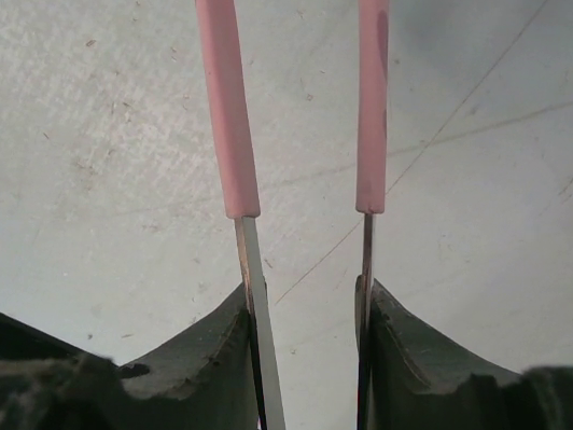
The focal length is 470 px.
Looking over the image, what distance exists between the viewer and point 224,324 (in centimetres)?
9.8

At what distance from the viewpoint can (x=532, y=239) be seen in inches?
8.73

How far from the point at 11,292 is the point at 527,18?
10.78 inches

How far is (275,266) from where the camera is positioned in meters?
0.235

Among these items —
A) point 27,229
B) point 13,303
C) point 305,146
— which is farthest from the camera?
point 13,303

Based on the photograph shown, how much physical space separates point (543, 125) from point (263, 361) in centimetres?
15.5

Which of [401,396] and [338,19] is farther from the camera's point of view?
[338,19]

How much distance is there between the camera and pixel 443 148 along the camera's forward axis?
0.199 meters

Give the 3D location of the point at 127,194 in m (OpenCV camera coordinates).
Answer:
(-0.072, -0.009, 0.217)

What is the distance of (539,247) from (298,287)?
123 millimetres

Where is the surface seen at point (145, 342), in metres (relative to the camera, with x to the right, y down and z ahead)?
(-0.079, 0.072, 0.264)

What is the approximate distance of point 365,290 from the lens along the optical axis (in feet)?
0.407

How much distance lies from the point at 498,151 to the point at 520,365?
144mm

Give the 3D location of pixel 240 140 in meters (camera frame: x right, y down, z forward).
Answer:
(-0.011, -0.018, 0.111)

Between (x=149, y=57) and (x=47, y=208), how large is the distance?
0.090 meters

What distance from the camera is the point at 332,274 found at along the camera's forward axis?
23.6 cm

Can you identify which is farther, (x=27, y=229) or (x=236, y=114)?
(x=27, y=229)

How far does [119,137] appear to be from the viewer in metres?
0.203

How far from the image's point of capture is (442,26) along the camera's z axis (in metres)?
0.175

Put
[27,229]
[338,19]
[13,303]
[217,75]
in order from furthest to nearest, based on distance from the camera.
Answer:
1. [13,303]
2. [27,229]
3. [338,19]
4. [217,75]

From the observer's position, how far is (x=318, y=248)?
22.8cm

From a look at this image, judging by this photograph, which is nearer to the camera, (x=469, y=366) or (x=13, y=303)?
(x=469, y=366)

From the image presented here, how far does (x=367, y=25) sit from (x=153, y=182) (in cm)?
13.5
